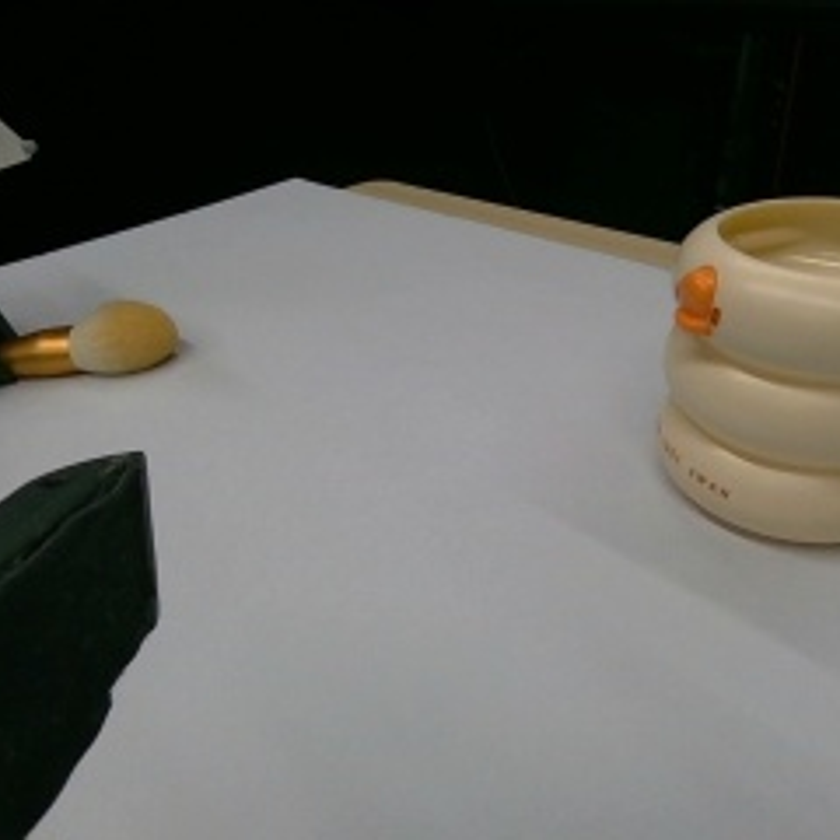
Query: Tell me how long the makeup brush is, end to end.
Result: ~9.1 centimetres
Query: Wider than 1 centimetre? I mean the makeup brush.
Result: Yes
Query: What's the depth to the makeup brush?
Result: ~40.2 centimetres
